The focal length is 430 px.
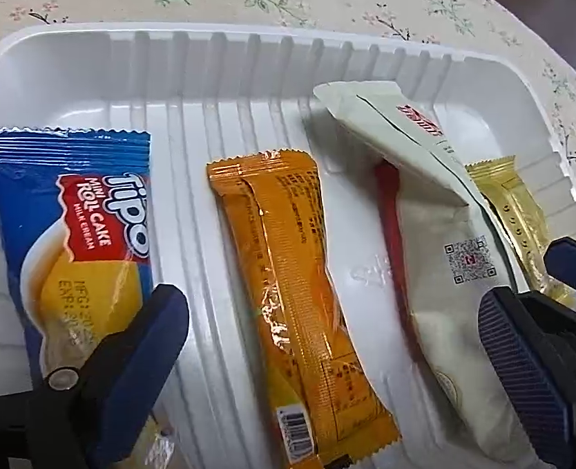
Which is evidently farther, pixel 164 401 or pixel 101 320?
pixel 164 401

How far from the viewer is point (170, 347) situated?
0.336 ft

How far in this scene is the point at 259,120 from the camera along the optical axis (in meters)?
0.18

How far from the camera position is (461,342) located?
0.489ft

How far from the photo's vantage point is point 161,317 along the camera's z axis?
10.0 cm

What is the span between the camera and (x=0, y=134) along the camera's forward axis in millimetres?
117

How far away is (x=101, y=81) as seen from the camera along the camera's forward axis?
0.15 metres

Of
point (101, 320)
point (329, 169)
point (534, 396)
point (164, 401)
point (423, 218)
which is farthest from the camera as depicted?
point (329, 169)

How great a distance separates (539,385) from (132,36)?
16.7 centimetres

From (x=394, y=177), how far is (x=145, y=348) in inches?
4.86

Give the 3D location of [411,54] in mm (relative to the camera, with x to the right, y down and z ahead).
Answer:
(59, -86, 187)

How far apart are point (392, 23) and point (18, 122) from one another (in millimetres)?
215

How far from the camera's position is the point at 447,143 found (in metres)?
0.16

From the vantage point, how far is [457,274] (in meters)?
0.15

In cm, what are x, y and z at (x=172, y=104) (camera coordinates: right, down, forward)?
(-4.9, -5.2, 16.8)

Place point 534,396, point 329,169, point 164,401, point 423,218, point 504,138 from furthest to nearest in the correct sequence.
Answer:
1. point 504,138
2. point 329,169
3. point 423,218
4. point 164,401
5. point 534,396

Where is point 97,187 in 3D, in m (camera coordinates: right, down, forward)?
(-0.062, -0.014, 0.128)

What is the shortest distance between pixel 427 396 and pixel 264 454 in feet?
0.23

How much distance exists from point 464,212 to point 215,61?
113mm

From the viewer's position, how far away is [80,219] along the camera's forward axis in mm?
119

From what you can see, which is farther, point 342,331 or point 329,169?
point 329,169

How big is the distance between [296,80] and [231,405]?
0.444 ft

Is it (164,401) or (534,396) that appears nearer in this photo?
(534,396)
